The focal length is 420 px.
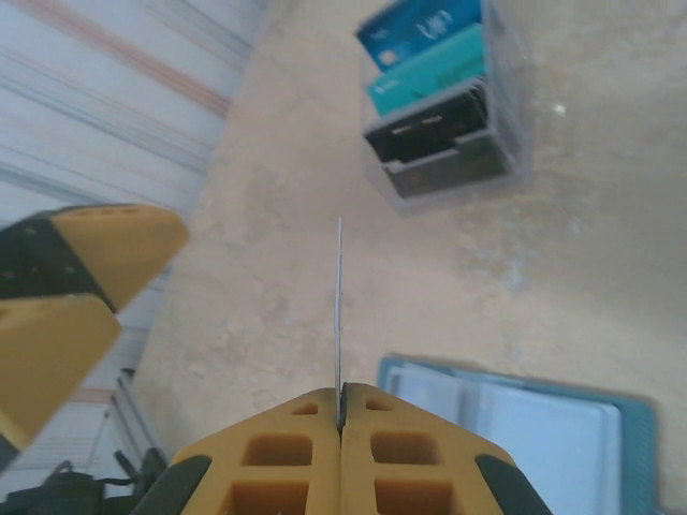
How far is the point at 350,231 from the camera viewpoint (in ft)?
1.223

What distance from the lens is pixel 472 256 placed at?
0.908 feet

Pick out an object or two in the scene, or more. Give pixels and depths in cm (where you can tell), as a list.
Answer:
- wallet [537,423]: 21.4 cm
- card [338,300]
- stand [447,102]: 25.6 cm

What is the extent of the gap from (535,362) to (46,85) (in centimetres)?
68.1

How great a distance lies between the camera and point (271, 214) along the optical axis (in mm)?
483

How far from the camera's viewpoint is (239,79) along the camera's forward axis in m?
0.734

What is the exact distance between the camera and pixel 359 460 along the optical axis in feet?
0.204

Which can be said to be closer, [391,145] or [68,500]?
[391,145]

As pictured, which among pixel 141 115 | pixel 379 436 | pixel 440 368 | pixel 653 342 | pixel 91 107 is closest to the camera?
pixel 379 436

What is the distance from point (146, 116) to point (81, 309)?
62.5 cm

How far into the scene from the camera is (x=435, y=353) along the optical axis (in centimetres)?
27.7

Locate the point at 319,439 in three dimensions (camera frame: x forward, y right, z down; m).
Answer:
(0.069, -0.004, 0.030)

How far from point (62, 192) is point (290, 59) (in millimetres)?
379

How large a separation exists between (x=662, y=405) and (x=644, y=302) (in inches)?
1.83

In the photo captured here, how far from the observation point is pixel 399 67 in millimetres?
287

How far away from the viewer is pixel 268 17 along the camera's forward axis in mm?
663

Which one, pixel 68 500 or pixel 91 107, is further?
pixel 91 107

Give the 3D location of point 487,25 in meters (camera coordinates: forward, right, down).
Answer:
(0.248, 0.087, -0.136)
